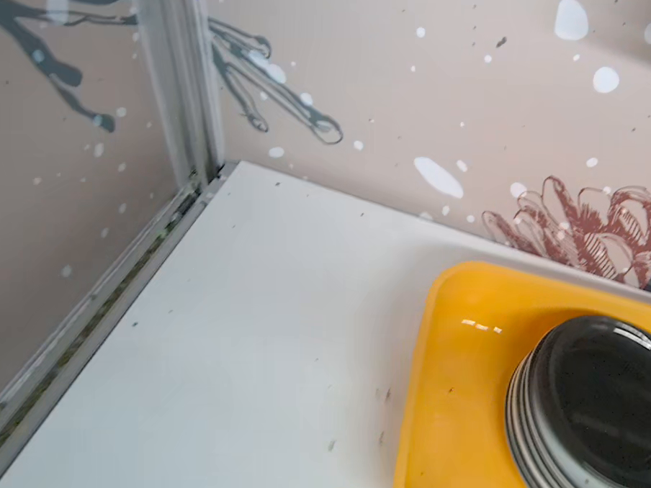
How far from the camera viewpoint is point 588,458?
12.36 inches

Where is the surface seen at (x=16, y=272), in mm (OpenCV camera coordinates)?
(-231, 24, 463)

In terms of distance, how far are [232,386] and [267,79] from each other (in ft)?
0.952

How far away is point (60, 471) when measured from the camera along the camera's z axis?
39.0 centimetres

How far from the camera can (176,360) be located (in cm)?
44.5

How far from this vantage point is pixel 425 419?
401mm

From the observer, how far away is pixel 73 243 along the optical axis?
0.510 m

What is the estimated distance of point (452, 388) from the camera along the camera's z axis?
421 mm

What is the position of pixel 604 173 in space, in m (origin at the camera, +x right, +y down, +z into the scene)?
(0.288, -0.071, 0.456)

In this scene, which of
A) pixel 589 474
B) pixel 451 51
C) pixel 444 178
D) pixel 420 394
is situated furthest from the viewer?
pixel 444 178

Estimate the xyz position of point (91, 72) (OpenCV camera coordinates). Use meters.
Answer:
(-0.181, -0.130, 0.476)

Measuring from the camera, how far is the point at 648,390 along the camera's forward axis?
1.159 ft

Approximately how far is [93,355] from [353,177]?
0.295 m

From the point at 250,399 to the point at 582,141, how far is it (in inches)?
15.02

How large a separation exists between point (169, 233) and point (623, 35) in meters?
0.493

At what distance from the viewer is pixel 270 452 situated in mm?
394

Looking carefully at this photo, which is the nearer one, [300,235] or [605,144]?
[605,144]

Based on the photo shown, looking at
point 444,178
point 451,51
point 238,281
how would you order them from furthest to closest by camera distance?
1. point 444,178
2. point 238,281
3. point 451,51

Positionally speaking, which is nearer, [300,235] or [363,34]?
[363,34]

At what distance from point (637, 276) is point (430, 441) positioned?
332 mm

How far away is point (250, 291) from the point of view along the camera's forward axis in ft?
1.612

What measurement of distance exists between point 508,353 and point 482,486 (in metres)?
0.124
